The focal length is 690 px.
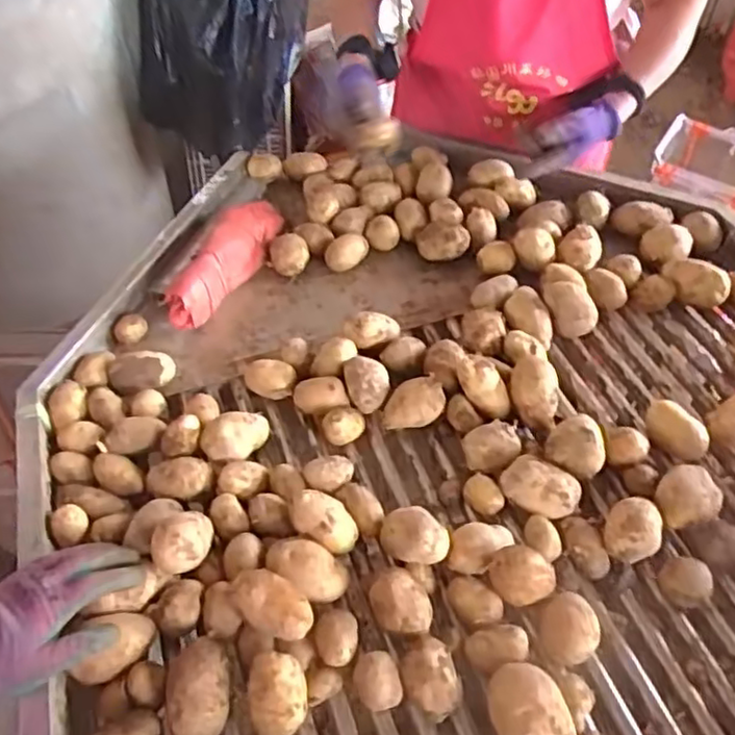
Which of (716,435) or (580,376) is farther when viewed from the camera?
(580,376)

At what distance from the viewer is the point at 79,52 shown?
160.0 centimetres

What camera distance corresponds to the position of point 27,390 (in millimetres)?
812

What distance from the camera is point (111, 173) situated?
5.969 ft

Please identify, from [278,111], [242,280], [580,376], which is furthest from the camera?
[278,111]

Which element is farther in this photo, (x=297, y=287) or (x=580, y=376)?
(x=297, y=287)

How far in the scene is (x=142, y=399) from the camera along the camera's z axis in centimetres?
82.2

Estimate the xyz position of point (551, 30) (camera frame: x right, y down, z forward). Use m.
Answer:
(0.271, -0.497, 1.016)

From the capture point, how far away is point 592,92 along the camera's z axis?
1016mm

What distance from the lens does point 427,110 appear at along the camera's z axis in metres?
1.133

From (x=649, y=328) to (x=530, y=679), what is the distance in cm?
53.5

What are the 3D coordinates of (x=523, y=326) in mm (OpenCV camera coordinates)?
(203, -54, 897)

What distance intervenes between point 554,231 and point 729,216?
25.3 cm

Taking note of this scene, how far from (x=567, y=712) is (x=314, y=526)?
28.2 centimetres

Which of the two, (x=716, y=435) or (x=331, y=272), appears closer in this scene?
(x=716, y=435)

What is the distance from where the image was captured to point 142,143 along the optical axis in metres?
1.886

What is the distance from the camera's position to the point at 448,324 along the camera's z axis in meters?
0.945

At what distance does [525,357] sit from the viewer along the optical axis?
2.753 feet

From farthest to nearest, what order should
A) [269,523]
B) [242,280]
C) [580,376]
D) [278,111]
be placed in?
[278,111] → [242,280] → [580,376] → [269,523]

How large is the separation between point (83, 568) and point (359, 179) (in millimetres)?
741

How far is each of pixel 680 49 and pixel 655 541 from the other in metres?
0.767

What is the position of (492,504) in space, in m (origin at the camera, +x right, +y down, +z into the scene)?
(0.134, 0.146, 0.734)

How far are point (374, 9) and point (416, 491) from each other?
62.93 inches
